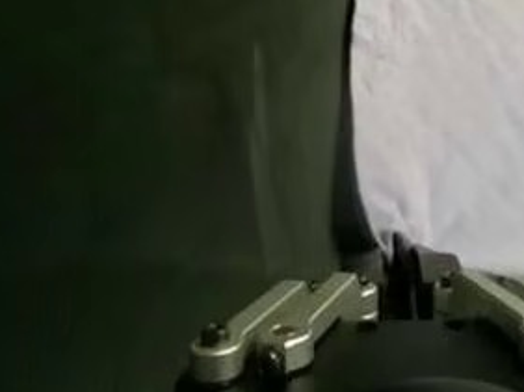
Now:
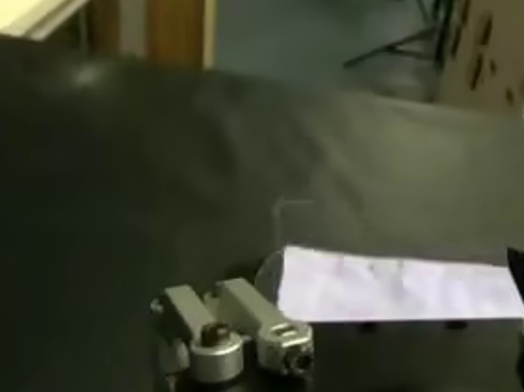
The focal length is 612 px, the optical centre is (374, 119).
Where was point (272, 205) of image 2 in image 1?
out of view
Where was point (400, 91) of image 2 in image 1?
out of view
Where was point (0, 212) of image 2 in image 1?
out of view
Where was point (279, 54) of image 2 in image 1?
out of view
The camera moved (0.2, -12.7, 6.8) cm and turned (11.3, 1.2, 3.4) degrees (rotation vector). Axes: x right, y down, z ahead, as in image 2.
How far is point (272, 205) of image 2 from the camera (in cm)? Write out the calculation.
Same point in image 1: out of view, so can't triangulate
Estimated depth: about 42.0 cm
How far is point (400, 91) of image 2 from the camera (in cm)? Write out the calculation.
Same point in image 1: out of view, so can't triangulate
Estimated depth: about 240.7 cm
